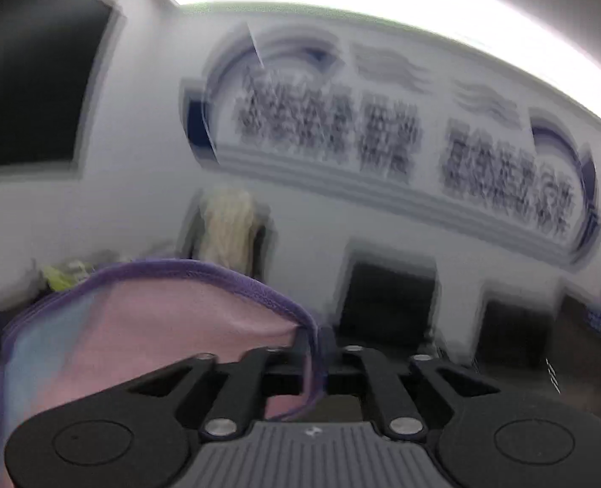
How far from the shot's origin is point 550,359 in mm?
1192

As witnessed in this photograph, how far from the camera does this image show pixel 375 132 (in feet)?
7.559

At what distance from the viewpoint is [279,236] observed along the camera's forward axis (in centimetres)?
253.1

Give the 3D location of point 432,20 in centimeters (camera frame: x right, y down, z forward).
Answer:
(106.3, -188.8, 198.2)

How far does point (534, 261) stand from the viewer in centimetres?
226.2

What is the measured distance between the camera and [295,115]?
2363 mm

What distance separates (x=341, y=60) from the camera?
2226 mm

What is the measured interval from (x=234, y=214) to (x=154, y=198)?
1314 millimetres

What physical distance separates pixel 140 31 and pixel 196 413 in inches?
123.50

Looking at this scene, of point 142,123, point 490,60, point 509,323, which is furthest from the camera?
point 142,123

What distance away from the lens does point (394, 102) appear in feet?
7.335

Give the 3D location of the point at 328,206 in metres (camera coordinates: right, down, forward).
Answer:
(0.214, -0.296, 2.449)

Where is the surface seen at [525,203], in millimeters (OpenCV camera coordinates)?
(1921, -368, 2201)

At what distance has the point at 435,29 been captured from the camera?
2.027m

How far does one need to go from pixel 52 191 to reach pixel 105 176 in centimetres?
59.3

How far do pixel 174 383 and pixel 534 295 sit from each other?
3.145 m

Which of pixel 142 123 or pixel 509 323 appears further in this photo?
pixel 142 123

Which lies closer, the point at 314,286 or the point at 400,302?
the point at 400,302

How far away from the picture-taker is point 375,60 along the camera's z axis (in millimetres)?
2188

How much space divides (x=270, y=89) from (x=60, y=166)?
5.769 ft

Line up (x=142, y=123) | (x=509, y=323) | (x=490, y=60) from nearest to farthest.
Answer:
(x=509, y=323)
(x=490, y=60)
(x=142, y=123)

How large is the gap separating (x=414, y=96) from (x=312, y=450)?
2626 millimetres

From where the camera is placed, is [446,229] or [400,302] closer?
[400,302]
